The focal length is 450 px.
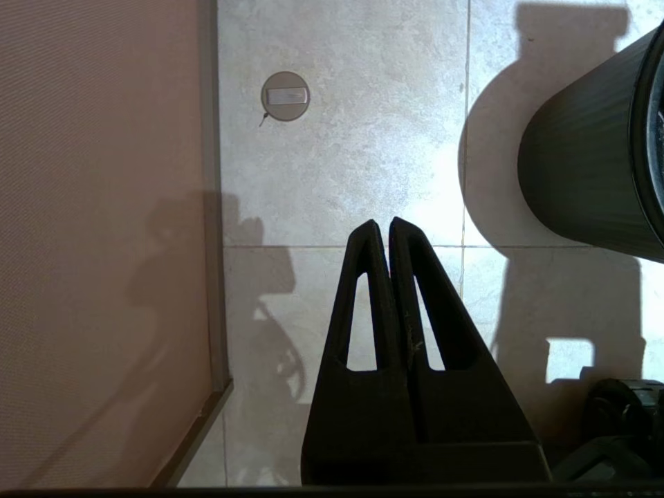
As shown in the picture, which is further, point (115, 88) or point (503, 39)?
point (503, 39)

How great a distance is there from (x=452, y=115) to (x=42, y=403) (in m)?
0.504

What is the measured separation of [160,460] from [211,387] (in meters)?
0.148

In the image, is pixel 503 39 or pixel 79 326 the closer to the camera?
pixel 79 326

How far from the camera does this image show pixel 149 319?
1.252ft

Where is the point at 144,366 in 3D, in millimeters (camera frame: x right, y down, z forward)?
(-153, 96, 373)

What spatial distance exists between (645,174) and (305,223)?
1.229 feet

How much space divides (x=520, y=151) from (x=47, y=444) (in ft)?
1.792

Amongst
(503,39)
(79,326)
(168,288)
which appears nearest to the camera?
(79,326)

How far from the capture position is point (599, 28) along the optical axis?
1.804 ft

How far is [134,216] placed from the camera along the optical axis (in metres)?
0.358

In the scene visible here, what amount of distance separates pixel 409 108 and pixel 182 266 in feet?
1.074

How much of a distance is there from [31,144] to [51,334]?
104 mm

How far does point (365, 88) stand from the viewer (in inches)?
21.99

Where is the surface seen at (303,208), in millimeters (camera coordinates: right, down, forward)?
(-36, -50, 574)

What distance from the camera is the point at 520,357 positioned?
0.592 meters

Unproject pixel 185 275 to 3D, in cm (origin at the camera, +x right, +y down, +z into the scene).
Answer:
(-14.7, 2.7, 46.1)

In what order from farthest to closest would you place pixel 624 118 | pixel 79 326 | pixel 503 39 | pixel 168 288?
1. pixel 503 39
2. pixel 168 288
3. pixel 624 118
4. pixel 79 326

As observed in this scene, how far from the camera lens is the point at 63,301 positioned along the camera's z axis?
0.882 feet

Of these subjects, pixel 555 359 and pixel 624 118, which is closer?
pixel 624 118

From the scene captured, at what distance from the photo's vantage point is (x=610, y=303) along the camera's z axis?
58.3 cm

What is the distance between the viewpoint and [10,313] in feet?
0.745

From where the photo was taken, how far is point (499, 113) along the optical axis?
1.842 feet
